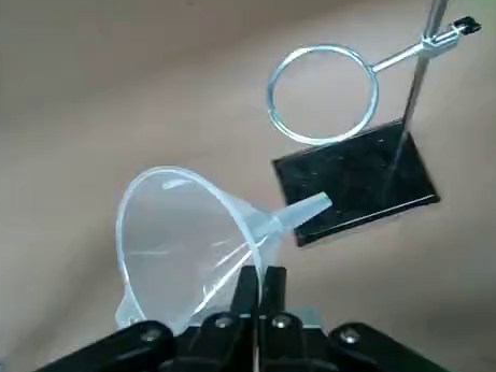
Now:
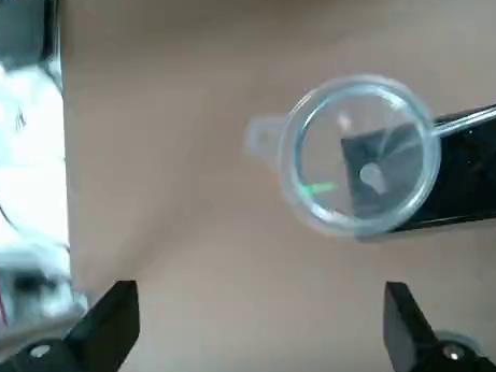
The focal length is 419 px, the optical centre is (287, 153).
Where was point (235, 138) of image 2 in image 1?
hidden
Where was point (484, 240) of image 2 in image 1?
[405, 229]
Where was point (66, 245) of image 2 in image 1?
out of view
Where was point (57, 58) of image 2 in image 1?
out of view
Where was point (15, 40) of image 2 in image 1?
out of view
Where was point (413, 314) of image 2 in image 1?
on the gripper
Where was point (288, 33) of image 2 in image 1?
[215, 77]
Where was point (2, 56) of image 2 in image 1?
out of view
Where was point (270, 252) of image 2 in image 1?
hidden
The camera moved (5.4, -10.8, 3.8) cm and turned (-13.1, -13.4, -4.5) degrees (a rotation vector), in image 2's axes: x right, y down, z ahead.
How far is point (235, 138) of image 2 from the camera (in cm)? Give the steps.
In image 1: hidden, so can't triangulate
Estimated depth ≈ 63.0 cm
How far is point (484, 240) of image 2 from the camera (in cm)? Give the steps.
In image 1: (405, 229)
Lens distortion: small
Without the rotation = (405, 229) rotated by (13.1, 13.4, 4.5) degrees = (514, 149)
Shift in y = 149 − 240 = -91 px
Pixels from centre = 149 − 153 = -4 px
Depth = (focal length × move down − pixels from centre × move ahead) / shift = (419 × (-10.8) − (-4) × 3.8) / (-91) = (-4525.2 − (-15.2)) / (-91) = -4510 / (-91) = 49.6 cm
